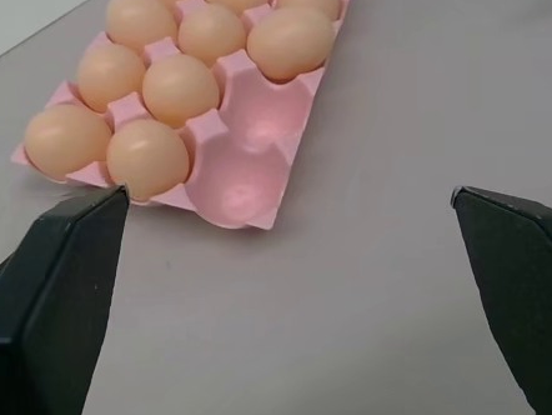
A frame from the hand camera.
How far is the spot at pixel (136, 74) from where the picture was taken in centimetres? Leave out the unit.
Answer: 24.4
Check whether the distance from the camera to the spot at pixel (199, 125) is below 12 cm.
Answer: Nope.
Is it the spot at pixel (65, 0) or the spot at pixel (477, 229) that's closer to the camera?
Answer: spot at pixel (477, 229)
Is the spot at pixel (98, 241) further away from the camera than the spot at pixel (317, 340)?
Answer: Nope.
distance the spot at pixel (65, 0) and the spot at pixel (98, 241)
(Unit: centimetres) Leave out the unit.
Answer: 33.1
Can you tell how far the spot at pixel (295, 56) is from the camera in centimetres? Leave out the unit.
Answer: 25.1
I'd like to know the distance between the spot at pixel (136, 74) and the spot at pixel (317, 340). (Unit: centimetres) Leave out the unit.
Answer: 15.6
